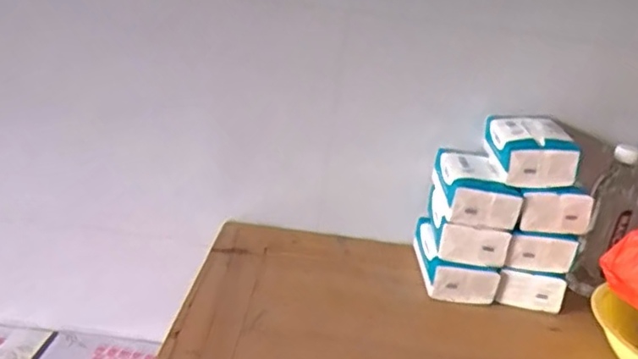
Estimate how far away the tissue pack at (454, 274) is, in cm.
91.4
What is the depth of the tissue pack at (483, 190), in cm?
87.2
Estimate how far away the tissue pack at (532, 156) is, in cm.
86.0
